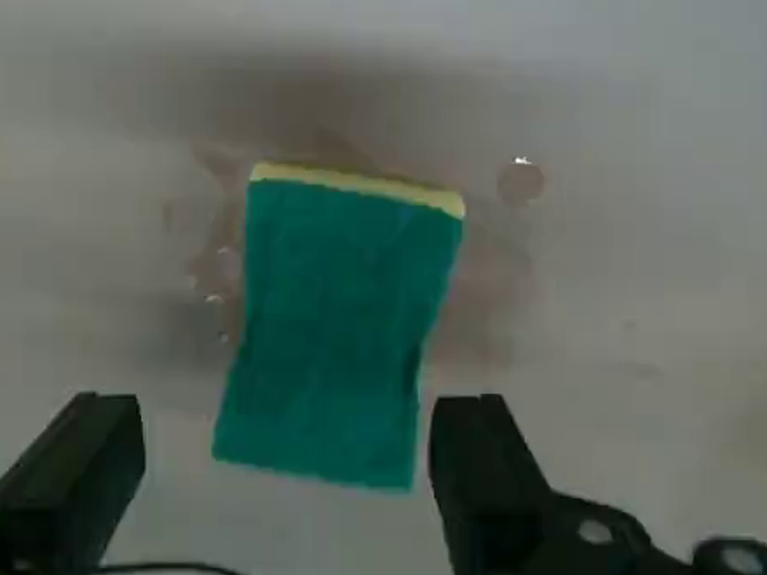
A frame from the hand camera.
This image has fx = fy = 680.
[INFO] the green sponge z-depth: 0.21m
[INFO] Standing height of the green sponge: 0.03m
